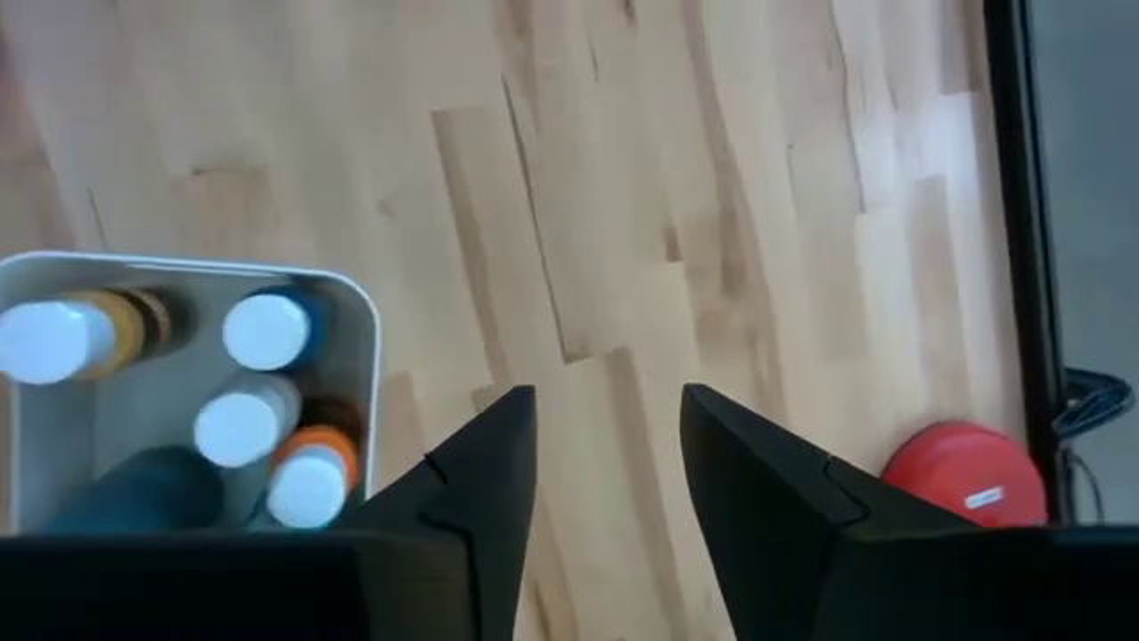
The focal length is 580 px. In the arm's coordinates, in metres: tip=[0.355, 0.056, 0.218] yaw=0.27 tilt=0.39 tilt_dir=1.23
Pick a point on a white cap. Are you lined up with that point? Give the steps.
White cap: pixel (57, 332)
Spot straight below the gripper: (494, 330)
Gap right in the picture ~ -0.155 m
Gap up in the picture ~ 0.010 m
Picture right, in the arm's axes = (cos(yaw), sin(yaw)) = (cos(0.27), sin(0.27)) = (0.964, 0.267)
Picture up, in the arm's axes = (-sin(yaw), cos(yaw)) = (-0.267, 0.964)
Move = gap right * picture right + gap up * picture up = -0.155 * (0.964, 0.267) + 0.010 * (-0.267, 0.964) = (-0.152, -0.032) m
Target = tip + move = (0.355, 0.056) + (-0.152, -0.032) = (0.203, 0.024) m
Distance to move = sqrt((-0.152)**2 + (-0.032)**2) = 0.155 m
Lined up (within 0.02 m)? 0.155 >= 0.02, so no
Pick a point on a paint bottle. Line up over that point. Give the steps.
Paint bottle: pixel (246, 419)
Spot straight below the gripper: (494, 330)
Gap right in the picture ~ -0.100 m
Gap up in the picture ~ -0.023 m
Picture right, in the arm's axes = (cos(yaw), sin(yaw)) = (cos(0.27), sin(0.27)) = (0.964, 0.267)
Picture up, in the arm's axes = (-sin(yaw), cos(yaw)) = (-0.267, 0.964)
Move = gap right * picture right + gap up * picture up = -0.100 * (0.964, 0.267) + (-0.023) * (-0.267, 0.964) = (-0.090, -0.049) m
Target = tip + move = (0.355, 0.056) + (-0.090, -0.049) = (0.265, 0.007) m
Distance to move = sqrt((-0.090)**2 + (-0.049)**2) = 0.102 m
Lined up before moving (within 0.02 m)? 0.102 >= 0.02, so no
